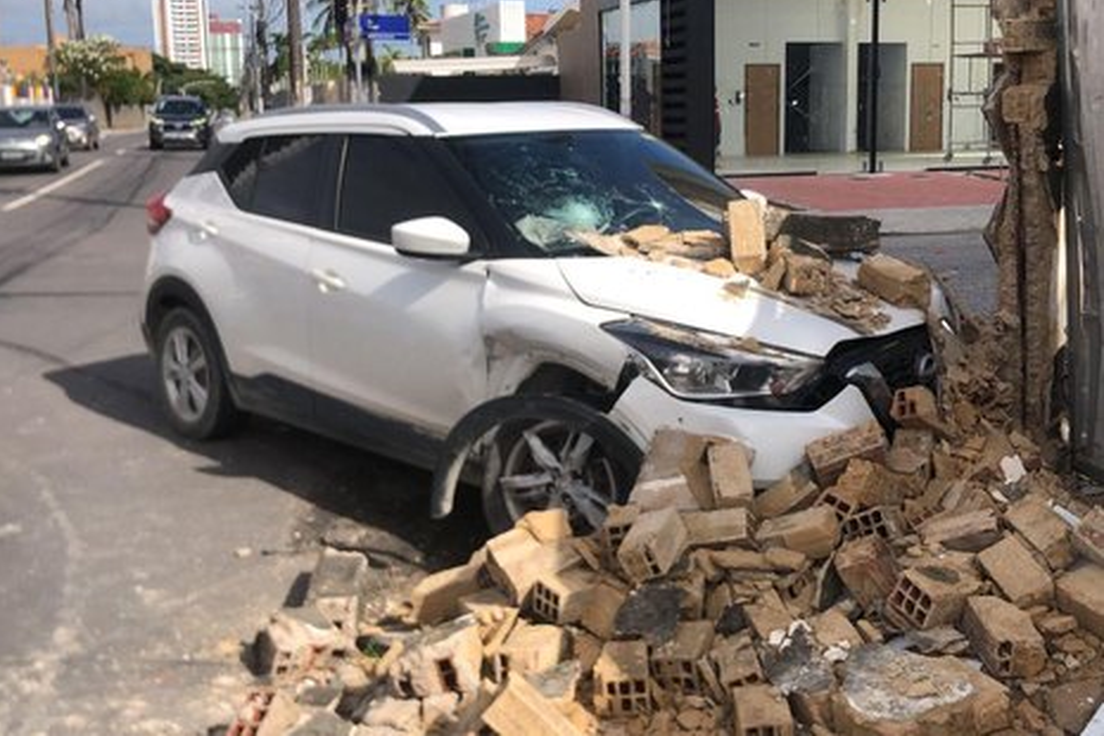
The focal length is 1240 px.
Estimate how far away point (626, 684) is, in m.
3.492
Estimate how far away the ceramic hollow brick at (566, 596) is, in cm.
387.2
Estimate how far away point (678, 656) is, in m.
3.510
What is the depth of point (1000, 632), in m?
3.271
